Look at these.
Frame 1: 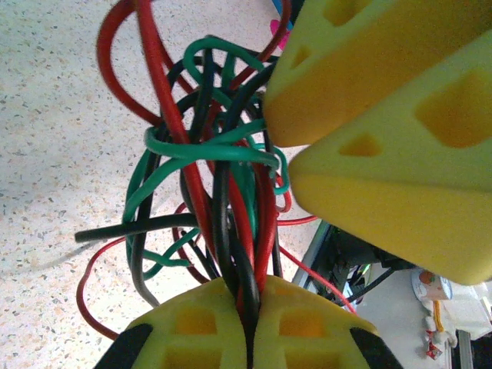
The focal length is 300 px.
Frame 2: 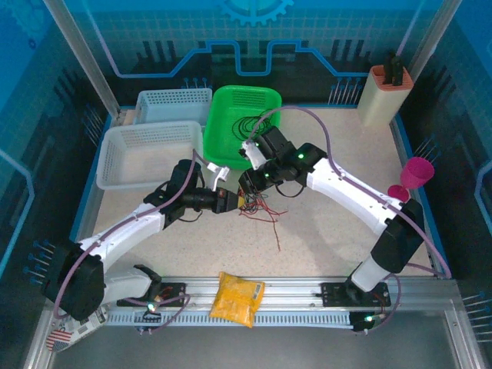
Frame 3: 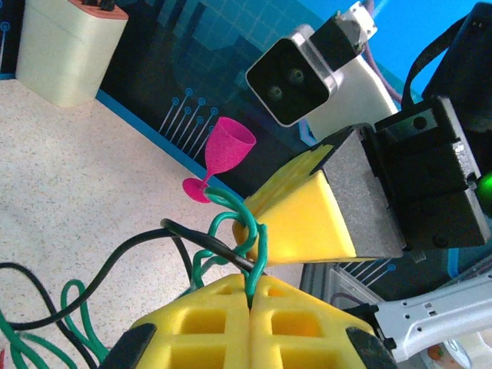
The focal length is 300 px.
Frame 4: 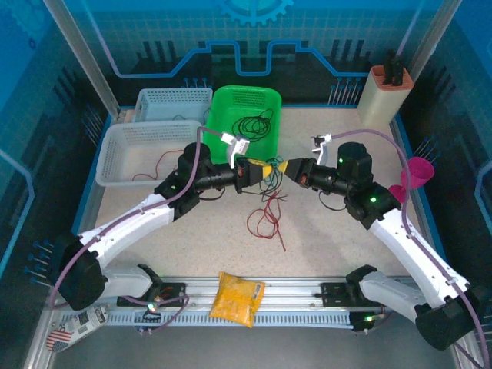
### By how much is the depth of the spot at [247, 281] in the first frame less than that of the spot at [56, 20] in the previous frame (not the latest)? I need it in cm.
44.3 centimeters.

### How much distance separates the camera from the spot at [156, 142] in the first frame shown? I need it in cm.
About 6.9 centimeters.

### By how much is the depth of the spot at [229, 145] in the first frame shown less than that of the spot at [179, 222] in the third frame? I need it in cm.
47.9 centimeters.

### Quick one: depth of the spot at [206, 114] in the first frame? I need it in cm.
About 7.7 centimeters.

